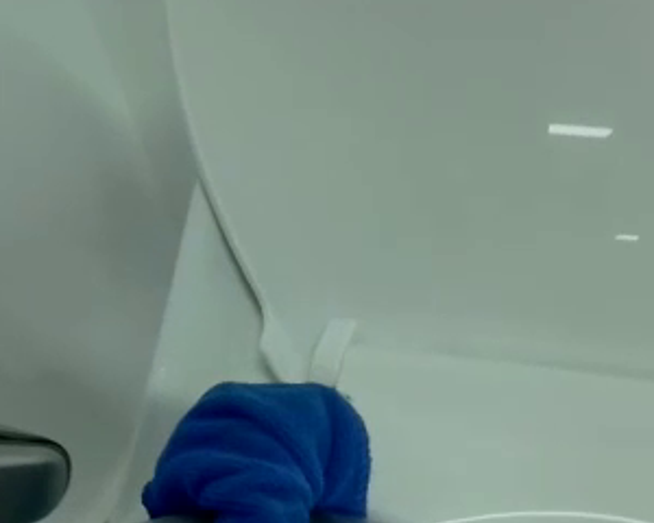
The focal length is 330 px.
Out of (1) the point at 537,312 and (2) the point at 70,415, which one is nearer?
(1) the point at 537,312

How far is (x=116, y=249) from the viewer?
1.654 feet

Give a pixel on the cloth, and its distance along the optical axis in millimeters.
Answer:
[260, 469], 83 millimeters

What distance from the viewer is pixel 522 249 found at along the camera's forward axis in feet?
0.449

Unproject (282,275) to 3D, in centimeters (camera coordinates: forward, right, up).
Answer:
(17.5, -2.3, -0.7)

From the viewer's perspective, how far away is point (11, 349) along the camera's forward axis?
320mm

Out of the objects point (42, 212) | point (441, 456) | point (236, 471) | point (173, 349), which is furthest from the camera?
point (42, 212)

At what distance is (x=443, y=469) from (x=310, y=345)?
0.091m

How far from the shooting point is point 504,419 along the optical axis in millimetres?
123

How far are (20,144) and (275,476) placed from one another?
0.548m

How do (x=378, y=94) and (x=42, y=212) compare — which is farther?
(x=42, y=212)

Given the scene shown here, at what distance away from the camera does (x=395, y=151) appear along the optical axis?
0.482 ft

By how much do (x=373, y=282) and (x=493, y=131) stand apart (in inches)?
3.25

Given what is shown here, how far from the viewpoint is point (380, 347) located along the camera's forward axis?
6.44 inches

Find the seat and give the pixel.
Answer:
(609,449)

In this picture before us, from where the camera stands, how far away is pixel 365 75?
0.143m

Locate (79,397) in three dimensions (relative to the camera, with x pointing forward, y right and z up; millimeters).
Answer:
(407, -401, -205)

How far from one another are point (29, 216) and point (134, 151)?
9.14 inches

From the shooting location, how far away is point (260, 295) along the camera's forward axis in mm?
179
